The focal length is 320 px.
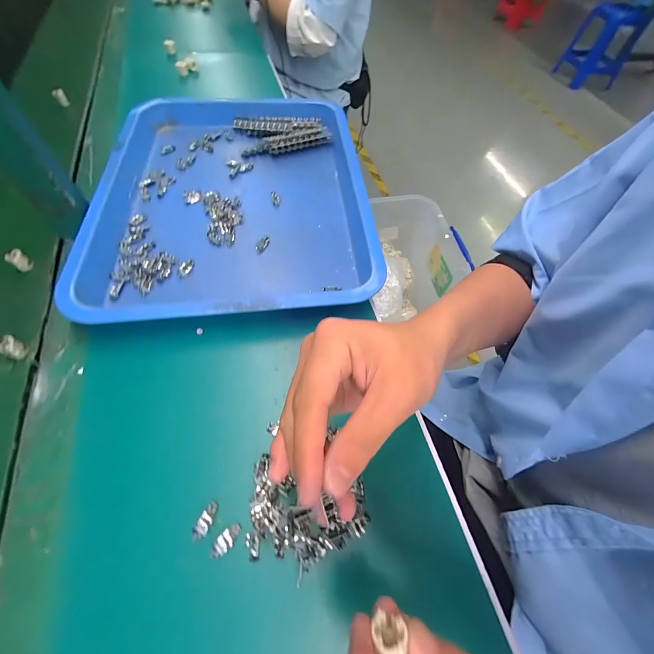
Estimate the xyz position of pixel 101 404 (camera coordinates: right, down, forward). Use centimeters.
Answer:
(-21.6, 7.2, 32.3)

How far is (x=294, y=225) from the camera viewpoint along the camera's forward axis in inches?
16.78

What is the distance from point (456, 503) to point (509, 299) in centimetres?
19.3

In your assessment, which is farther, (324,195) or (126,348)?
(324,195)

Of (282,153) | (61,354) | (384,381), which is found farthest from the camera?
(282,153)

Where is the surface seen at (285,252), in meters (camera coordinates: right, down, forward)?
(-0.052, -0.098, 0.406)

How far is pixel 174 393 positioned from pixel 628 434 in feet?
1.262

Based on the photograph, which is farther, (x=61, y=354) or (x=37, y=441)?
(x=61, y=354)

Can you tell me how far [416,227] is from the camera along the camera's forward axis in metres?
1.059

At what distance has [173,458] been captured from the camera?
0.337 m

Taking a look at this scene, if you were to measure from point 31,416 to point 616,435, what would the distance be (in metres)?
0.464

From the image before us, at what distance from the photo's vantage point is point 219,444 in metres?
0.355

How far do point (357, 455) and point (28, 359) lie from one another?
35.8 centimetres

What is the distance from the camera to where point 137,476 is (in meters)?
0.318

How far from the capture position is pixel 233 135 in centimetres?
52.6

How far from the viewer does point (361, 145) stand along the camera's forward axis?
68.56 inches

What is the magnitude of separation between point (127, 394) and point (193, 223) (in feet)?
0.728

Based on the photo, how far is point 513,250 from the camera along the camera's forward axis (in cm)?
32.6

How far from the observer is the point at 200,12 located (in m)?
0.866

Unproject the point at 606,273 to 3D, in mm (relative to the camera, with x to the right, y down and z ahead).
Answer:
(204, -40, 219)

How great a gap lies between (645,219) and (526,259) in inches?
4.96

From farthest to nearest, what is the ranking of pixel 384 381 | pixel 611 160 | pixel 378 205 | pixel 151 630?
pixel 378 205 > pixel 151 630 > pixel 611 160 > pixel 384 381

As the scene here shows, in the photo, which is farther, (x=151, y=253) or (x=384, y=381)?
(x=151, y=253)
